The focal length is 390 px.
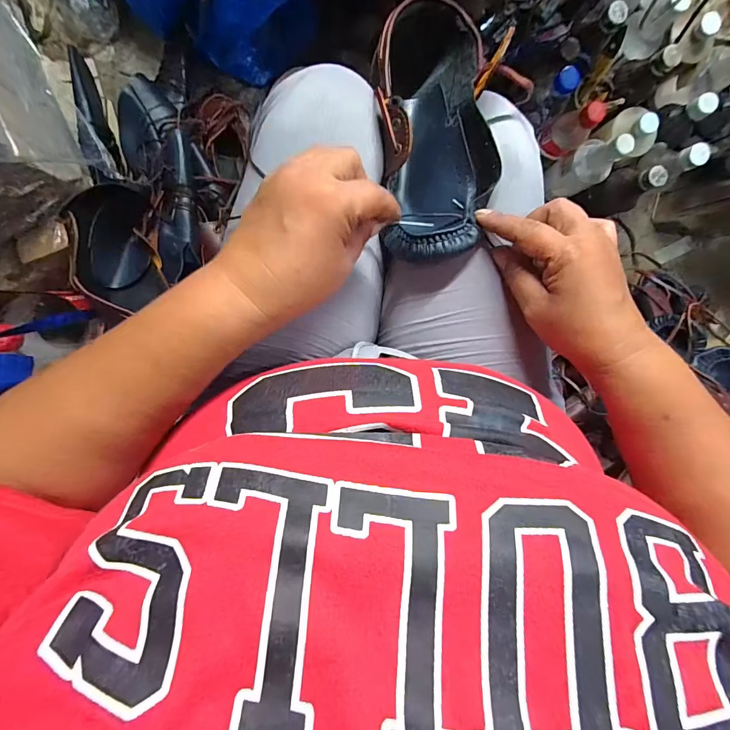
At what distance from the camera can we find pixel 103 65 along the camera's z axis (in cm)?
66.2

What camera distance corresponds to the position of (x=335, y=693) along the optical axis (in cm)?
12.0

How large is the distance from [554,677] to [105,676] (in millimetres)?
137

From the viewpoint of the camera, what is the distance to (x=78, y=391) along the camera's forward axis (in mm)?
209

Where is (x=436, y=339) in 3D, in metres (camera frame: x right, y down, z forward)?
(0.061, -0.022, 0.329)

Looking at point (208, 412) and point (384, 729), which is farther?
point (208, 412)

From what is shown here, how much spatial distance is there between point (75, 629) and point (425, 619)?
0.361 feet

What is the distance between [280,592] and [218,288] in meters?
0.159

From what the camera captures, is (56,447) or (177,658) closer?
(177,658)

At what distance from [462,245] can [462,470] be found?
19.1cm

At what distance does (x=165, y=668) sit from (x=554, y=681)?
0.121 meters

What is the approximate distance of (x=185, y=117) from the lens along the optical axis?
62.4 cm

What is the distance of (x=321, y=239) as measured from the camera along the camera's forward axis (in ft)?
0.726

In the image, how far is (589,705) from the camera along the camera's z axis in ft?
0.398

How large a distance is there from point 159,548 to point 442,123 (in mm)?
330

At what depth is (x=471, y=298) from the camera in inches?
12.36

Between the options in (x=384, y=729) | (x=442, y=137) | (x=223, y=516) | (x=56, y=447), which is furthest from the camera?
(x=442, y=137)

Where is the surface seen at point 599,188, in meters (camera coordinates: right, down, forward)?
(0.400, -0.301, 0.661)

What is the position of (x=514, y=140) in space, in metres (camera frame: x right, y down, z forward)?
(0.118, -0.178, 0.306)

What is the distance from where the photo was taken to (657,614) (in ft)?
0.431

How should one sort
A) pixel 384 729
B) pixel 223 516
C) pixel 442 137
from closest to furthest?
pixel 384 729 < pixel 223 516 < pixel 442 137

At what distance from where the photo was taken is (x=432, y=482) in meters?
0.158
